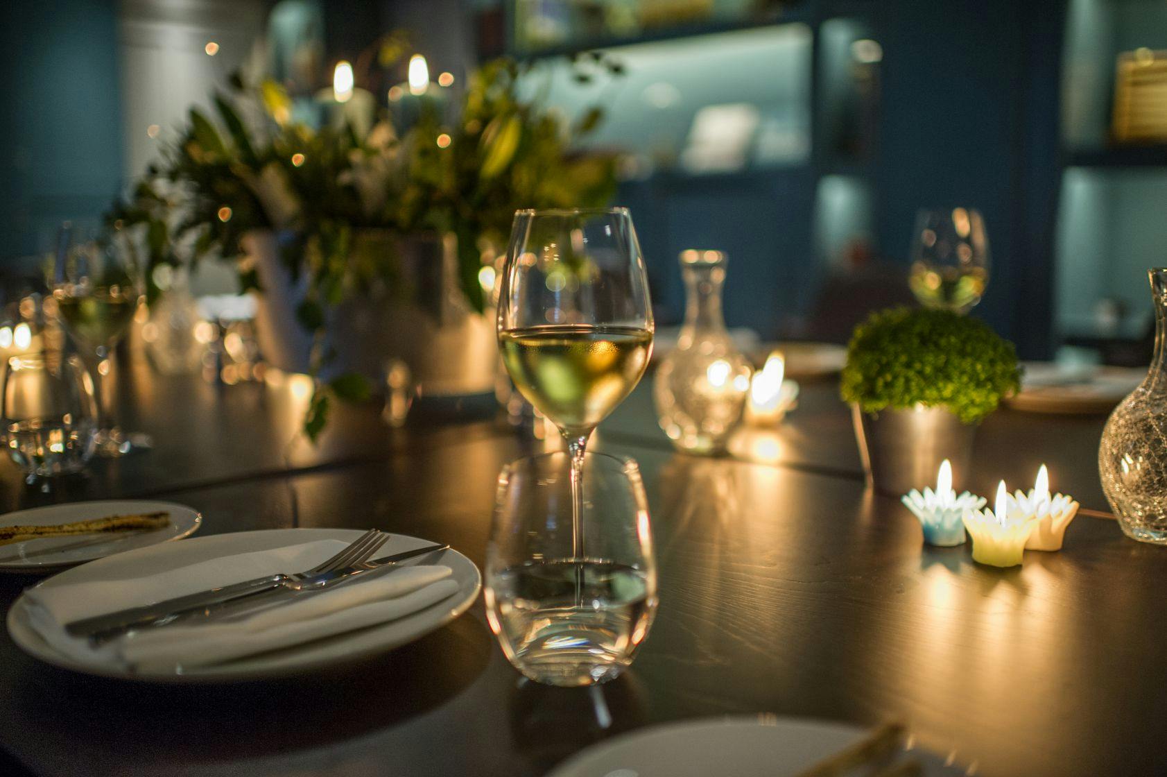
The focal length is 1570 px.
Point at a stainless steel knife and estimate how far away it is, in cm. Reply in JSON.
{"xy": [222, 601], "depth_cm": 86.0}
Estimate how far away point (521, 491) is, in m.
0.811
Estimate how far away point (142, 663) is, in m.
0.780
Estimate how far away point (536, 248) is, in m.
0.974
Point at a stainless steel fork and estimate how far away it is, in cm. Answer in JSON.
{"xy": [225, 592], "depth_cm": 86.7}
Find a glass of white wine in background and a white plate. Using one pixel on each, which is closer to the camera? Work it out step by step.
Glass of white wine in background: pixel (575, 324), depth ≈ 98.9 cm
White plate: pixel (271, 659), depth ≈ 80.0 cm
Comparison: 80.0 < 98.9
Closer: white plate
